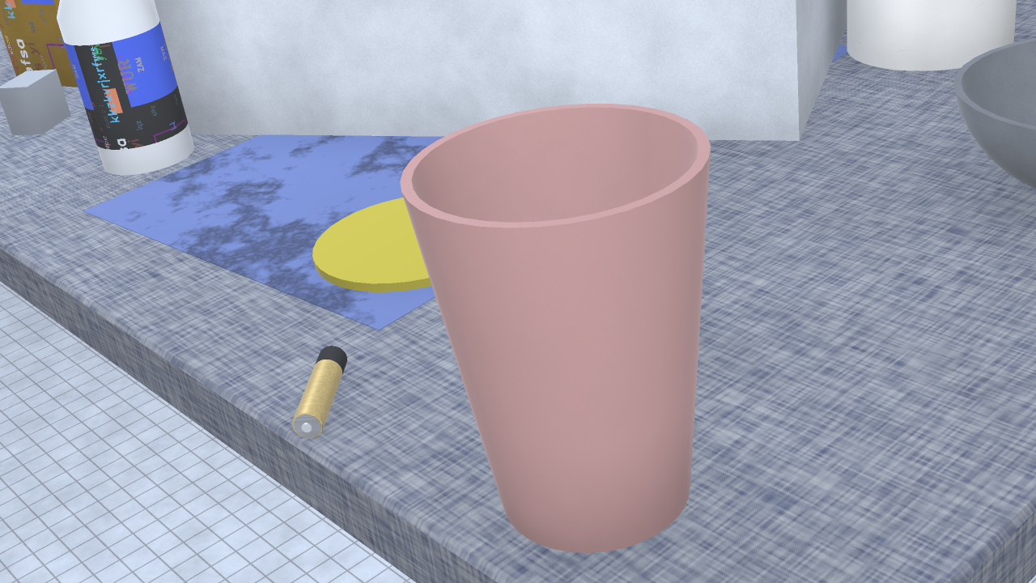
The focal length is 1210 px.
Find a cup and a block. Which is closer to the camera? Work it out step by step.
Cup: at (573, 308), depth: about 29.2 cm
Block: at (34, 102), depth: about 73.7 cm
Depths: 29.2 < 73.7
Closer: cup
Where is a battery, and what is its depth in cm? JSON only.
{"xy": [320, 393], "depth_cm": 41.5}
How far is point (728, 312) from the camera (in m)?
0.446
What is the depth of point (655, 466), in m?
0.329
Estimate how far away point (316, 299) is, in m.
0.499
